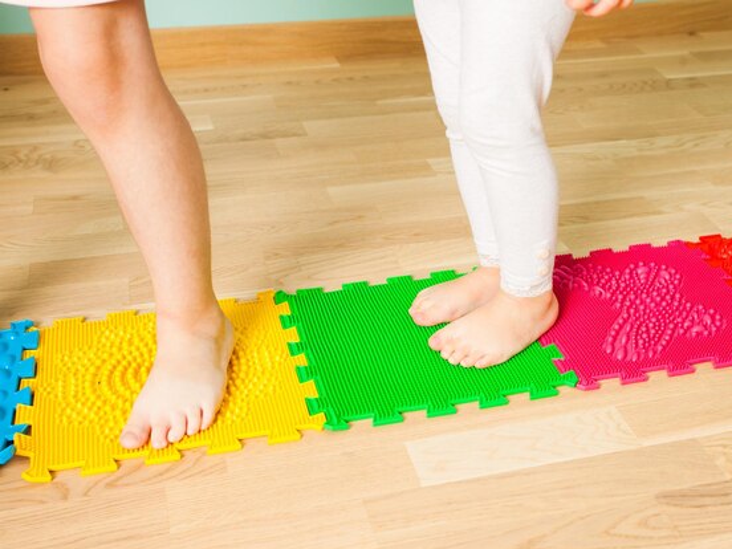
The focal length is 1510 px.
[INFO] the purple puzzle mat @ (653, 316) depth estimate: 136 centimetres.
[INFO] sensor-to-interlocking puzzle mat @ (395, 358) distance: 131 centimetres.
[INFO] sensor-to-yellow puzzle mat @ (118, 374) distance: 127 centimetres.
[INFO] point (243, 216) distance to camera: 156 centimetres.
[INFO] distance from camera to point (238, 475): 119 centimetres.
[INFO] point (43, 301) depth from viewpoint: 139 centimetres.
